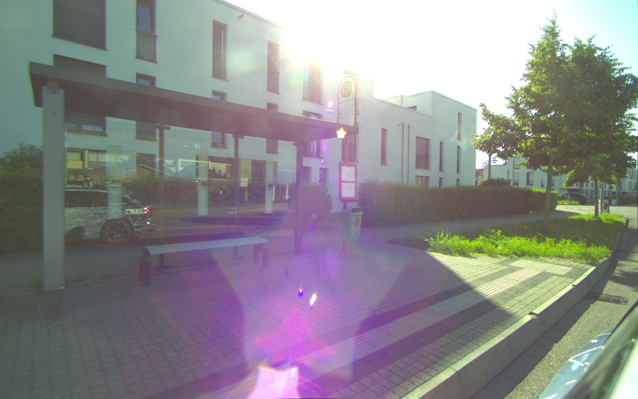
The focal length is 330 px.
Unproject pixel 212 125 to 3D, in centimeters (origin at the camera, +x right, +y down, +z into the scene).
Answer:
(-164, -108, 526)

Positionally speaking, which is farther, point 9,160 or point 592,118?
point 592,118

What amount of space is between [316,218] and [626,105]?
31.2ft

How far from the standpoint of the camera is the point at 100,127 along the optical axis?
37.9 feet

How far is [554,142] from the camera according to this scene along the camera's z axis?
11474 millimetres

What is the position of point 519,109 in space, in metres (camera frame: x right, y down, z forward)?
(7.40, -3.00, 11.93)

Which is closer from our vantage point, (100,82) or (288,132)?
(100,82)

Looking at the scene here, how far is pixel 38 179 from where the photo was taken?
6.21 meters

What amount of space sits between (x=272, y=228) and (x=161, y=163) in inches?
200

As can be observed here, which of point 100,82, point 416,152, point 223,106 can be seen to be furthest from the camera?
point 416,152

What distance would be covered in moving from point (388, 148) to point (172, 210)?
17046mm

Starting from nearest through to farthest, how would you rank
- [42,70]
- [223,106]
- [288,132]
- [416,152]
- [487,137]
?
[42,70], [223,106], [288,132], [487,137], [416,152]

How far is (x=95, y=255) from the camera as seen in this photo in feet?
19.4

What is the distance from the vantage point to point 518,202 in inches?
817

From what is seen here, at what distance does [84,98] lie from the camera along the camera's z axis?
12.5 feet

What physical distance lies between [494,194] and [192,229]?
54.7ft

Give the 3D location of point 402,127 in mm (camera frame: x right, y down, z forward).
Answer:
(6170, -4600, 23180)

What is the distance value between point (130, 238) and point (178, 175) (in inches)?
246

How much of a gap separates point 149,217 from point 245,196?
244 centimetres

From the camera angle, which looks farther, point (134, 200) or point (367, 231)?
point (367, 231)

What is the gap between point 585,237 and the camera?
1015 centimetres

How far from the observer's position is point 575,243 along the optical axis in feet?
27.3

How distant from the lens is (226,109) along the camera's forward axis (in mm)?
4209
